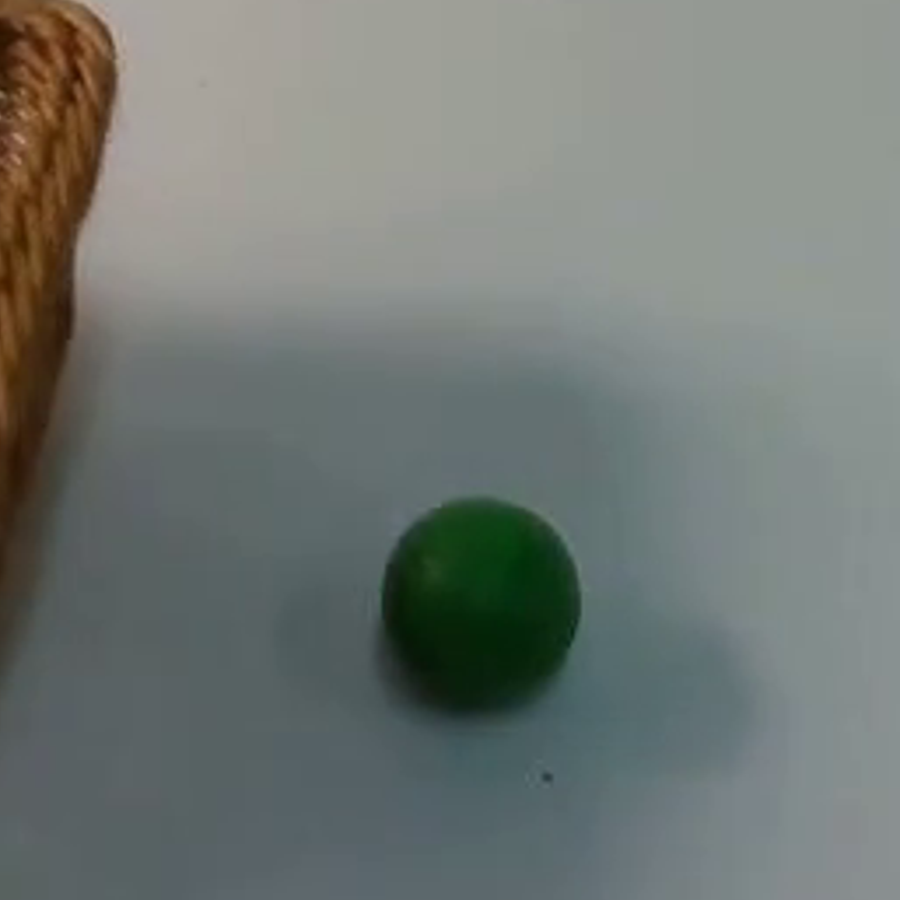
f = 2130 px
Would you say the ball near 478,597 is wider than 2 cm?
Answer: yes
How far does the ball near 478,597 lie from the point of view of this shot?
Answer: About 45.0 cm.
